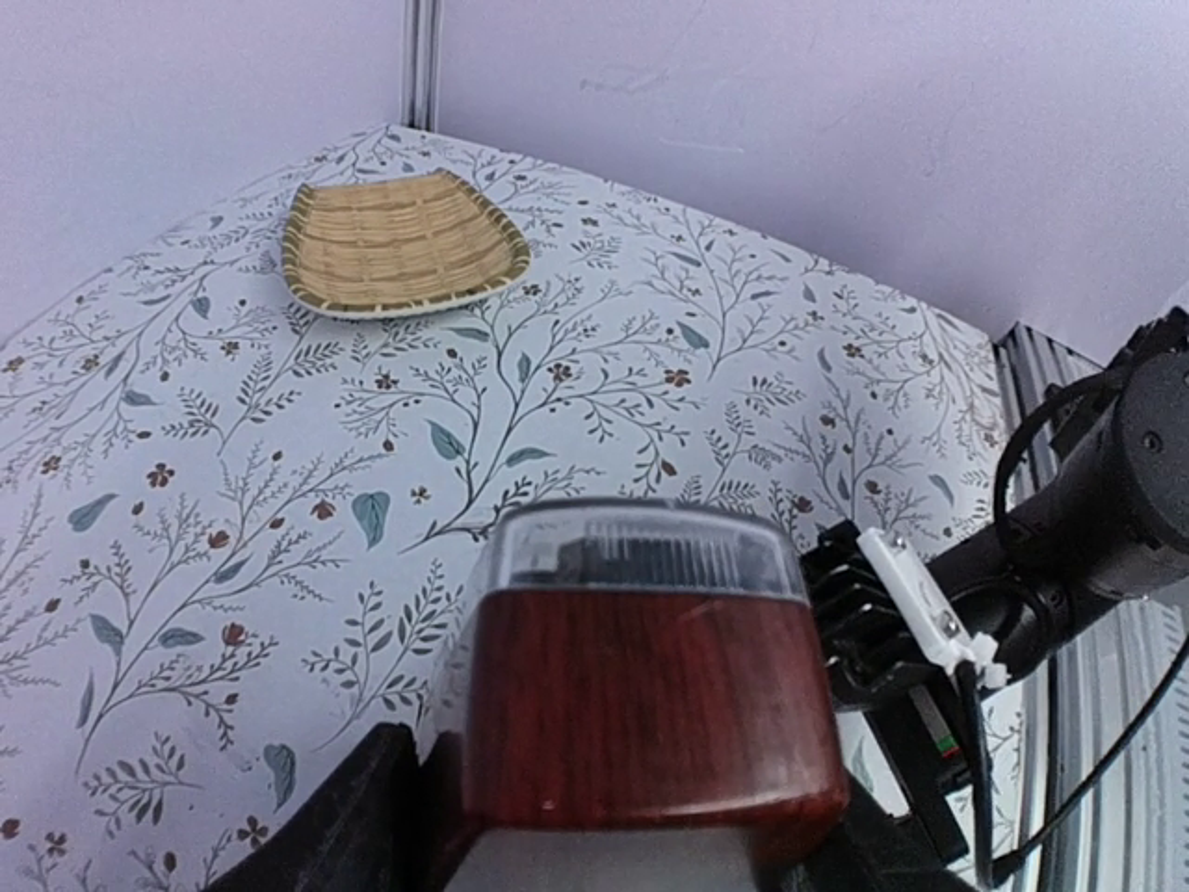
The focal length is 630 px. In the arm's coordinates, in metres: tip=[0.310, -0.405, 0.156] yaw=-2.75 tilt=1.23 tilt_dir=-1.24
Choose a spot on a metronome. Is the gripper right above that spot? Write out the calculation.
Metronome: at (641, 697)
Going straight down, the gripper lands at: (590, 758)
Gap right in the picture ≈ -0.003 m
Gap up in the picture ≈ -0.007 m, after correcting for the viewing angle (in raw pixels, the point is above the landing spot)
Picture right, in the arm's axes = (cos(yaw), sin(yaw)) = (cos(-2.75), sin(-2.75)) = (-0.924, -0.382)
Picture up, in the arm's axes = (-sin(yaw), cos(yaw)) = (0.382, -0.924)
Move = gap right · picture right + gap up · picture up = -0.003 · (-0.924, -0.382) + (-0.007) · (0.382, -0.924) = (0.000, 0.008) m
Target = tip + move = (0.310, -0.405) + (0.000, 0.008) = (0.310, -0.397) m
Distance to move = √(0.000² + 0.008²) = 0.008 m
Lined up (within 0.02 m)? 0.008 < 0.02, so yes
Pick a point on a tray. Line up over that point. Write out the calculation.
Tray: at (396, 246)
Going straight down, the gripper lands at: (590, 758)
Gap right in the picture ≈ -0.127 m
Gap up in the picture ≈ 0.390 m
Picture right, in the arm's axes = (cos(yaw), sin(yaw)) = (cos(-2.75), sin(-2.75)) = (-0.924, -0.382)
Picture up, in the arm's axes = (-sin(yaw), cos(yaw)) = (0.382, -0.924)
Move = gap right · picture right + gap up · picture up = -0.127 · (-0.924, -0.382) + 0.390 · (0.382, -0.924) = (0.266, -0.312) m
Target = tip + move = (0.310, -0.405) + (0.266, -0.312) = (0.576, -0.717) m
Distance to move = √(0.266² + (-0.312)²) = 0.410 m
Lined up before moving (within 0.02 m)? 0.410 ≥ 0.02, so no
